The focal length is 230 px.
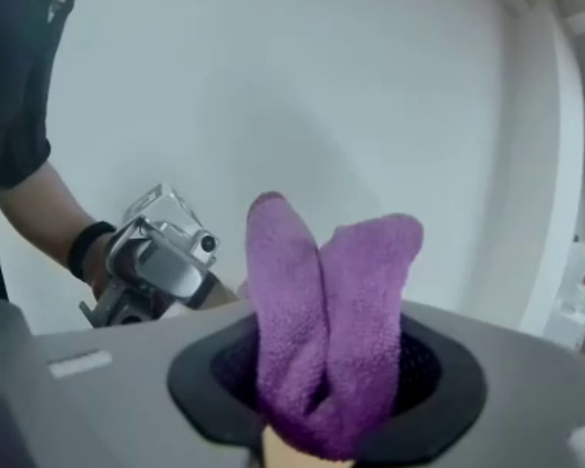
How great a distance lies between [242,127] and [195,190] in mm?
206

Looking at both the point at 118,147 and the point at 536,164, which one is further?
the point at 536,164

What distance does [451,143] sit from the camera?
2.309 ft

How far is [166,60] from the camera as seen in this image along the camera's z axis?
0.470 m

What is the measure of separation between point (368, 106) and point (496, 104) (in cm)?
74.6

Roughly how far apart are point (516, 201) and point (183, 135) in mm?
1339

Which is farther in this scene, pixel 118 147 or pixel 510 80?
pixel 510 80

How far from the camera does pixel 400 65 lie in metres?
0.588

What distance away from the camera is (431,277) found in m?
0.843

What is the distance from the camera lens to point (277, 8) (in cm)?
47.4

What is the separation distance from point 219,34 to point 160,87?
214mm

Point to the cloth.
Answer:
(325, 318)

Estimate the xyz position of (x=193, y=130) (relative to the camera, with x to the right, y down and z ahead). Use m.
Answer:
(-0.261, -0.252, 0.544)

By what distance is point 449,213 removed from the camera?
0.783 m

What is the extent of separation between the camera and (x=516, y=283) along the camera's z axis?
29.88 inches

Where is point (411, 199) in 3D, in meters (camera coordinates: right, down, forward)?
(0.409, -0.109, 0.728)

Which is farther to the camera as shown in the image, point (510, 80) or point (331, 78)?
point (510, 80)

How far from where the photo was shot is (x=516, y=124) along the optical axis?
72.7cm
